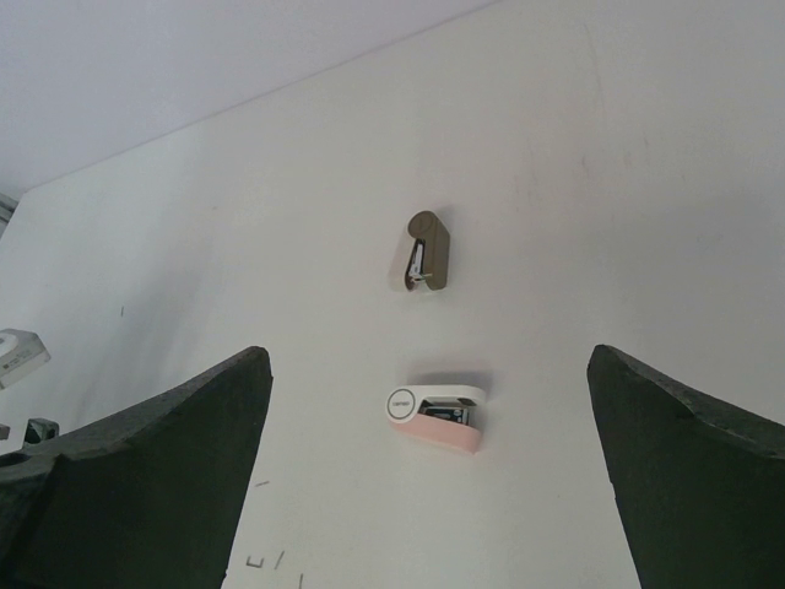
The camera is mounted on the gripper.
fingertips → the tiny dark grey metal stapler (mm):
258
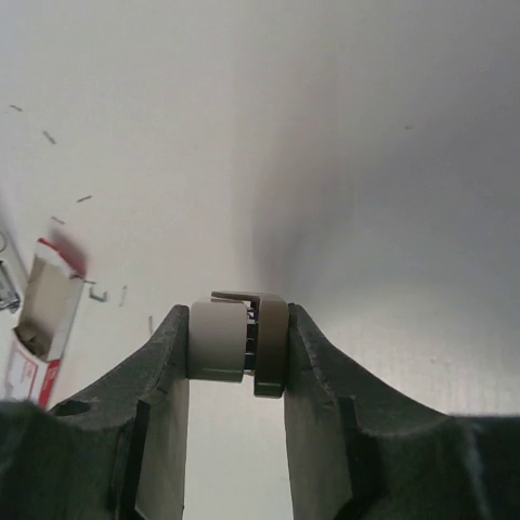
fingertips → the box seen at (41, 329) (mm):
194
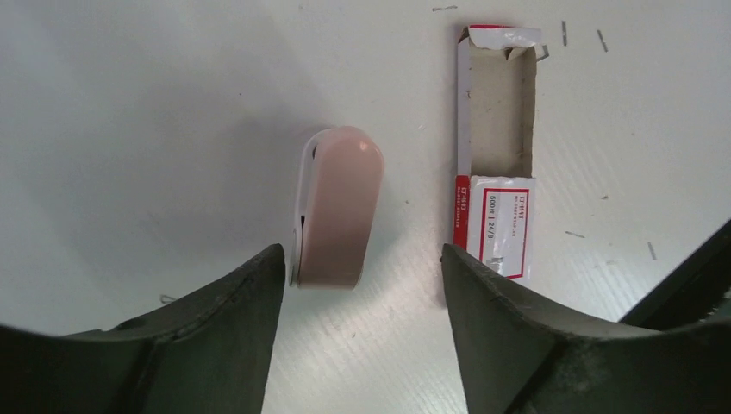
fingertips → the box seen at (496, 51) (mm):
115
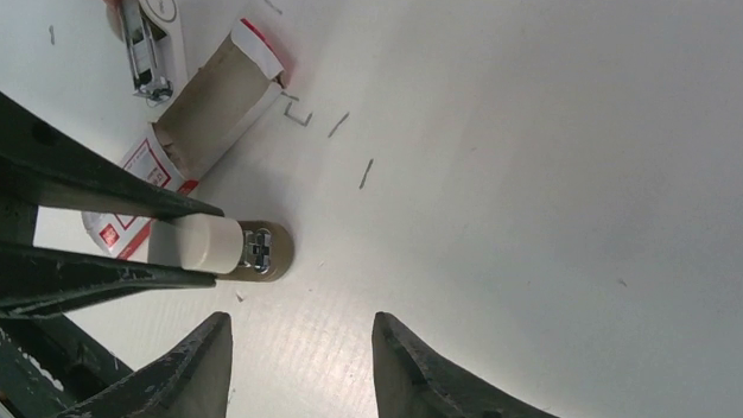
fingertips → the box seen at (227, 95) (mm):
138
